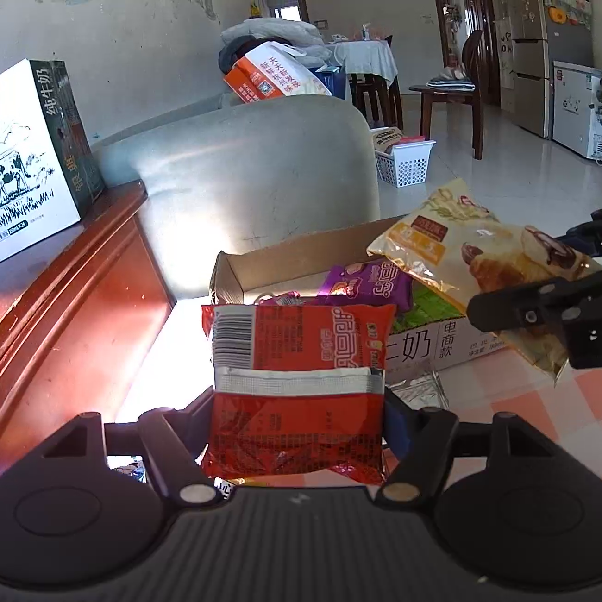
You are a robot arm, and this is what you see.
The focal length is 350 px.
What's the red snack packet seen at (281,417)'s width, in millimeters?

Around 64 mm

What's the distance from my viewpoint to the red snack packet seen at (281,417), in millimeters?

Around 123 mm

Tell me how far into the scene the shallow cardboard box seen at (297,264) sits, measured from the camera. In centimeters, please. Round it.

Around 43 cm

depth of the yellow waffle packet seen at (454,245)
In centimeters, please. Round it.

Around 15 cm

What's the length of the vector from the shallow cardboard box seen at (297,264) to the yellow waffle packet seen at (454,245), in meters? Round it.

Around 0.29 m

